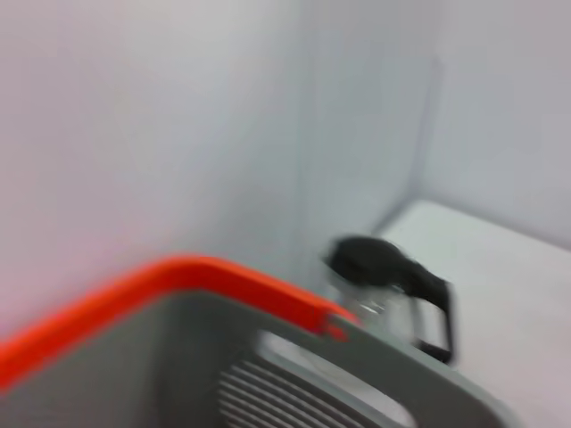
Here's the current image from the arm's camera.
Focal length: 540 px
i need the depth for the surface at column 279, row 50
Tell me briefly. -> Roughly 43.5 cm.
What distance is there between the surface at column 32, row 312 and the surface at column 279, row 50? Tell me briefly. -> Roughly 26.4 cm.
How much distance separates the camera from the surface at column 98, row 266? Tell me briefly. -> 34.8 cm.
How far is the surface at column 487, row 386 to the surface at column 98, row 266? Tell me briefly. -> I get 39.7 cm.
